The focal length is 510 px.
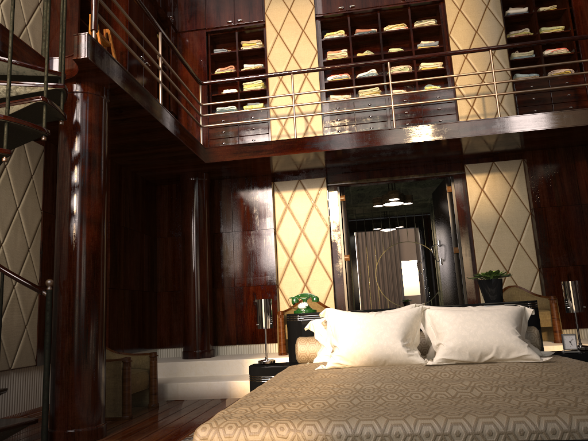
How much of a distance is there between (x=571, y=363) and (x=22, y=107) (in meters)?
2.93

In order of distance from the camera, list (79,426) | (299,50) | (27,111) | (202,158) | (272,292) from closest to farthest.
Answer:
1. (27,111)
2. (79,426)
3. (202,158)
4. (272,292)
5. (299,50)

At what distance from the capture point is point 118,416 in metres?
3.54

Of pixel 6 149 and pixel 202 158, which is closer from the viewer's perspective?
pixel 6 149

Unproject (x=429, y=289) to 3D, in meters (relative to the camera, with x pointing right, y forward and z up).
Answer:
(1.91, 7.15, -0.97)

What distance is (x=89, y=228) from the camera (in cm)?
314

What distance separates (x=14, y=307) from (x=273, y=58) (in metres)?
3.88

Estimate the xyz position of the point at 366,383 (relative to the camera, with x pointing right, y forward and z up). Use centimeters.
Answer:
(26, 184, -59)

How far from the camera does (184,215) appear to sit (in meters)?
5.37

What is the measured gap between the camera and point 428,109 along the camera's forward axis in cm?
570

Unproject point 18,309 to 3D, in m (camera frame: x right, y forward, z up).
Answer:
(-2.04, 3.77, -0.66)

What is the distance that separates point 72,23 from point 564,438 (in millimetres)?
4689

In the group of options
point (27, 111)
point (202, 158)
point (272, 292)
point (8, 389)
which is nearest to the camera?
point (27, 111)

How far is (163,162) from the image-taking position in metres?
5.04

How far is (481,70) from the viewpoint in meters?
5.62

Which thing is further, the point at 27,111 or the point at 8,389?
the point at 8,389

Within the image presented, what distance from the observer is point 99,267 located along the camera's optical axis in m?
3.15

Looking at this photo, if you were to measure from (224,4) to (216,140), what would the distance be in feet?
5.76

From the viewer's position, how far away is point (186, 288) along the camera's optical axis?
5.22m

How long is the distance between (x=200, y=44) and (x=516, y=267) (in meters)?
4.45

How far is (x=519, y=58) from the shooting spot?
5739 mm

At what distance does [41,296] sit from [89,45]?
6.80 feet
